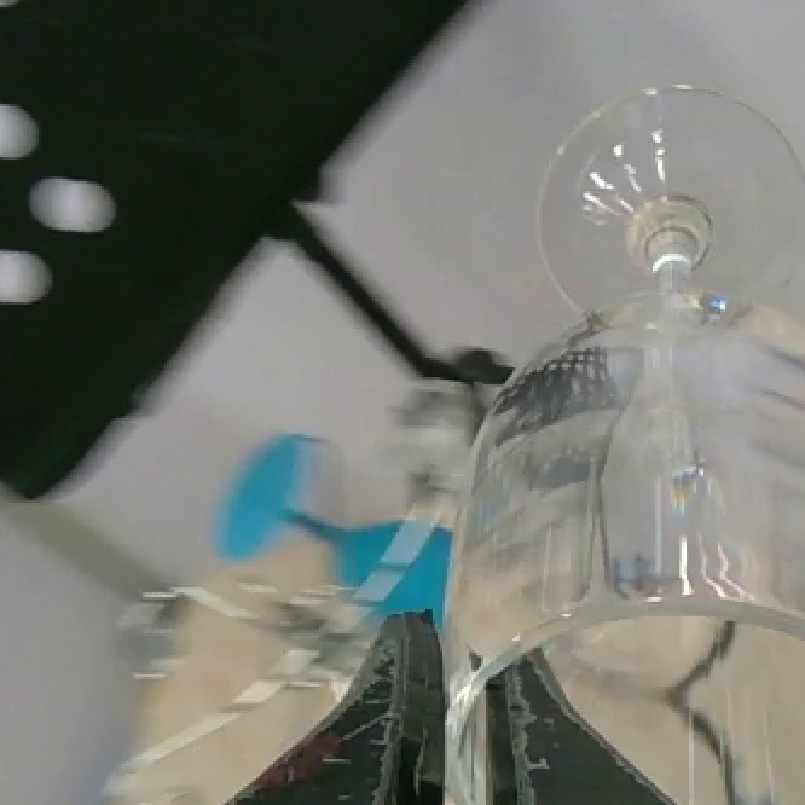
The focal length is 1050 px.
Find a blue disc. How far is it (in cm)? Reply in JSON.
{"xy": [269, 494], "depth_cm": 54.1}
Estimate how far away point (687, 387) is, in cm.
14.8
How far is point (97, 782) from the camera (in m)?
1.088
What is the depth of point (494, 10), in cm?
67.2
